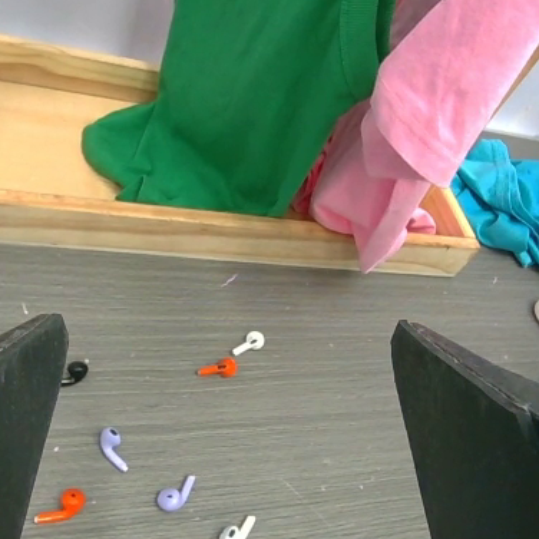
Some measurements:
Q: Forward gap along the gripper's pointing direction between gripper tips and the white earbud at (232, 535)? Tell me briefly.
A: 0.020 m more.
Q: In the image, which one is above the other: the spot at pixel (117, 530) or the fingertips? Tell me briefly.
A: The fingertips appear above the spot at pixel (117, 530) in the image.
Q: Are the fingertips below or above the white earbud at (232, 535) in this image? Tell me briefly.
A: The fingertips appear above the white earbud at (232, 535) in the image.
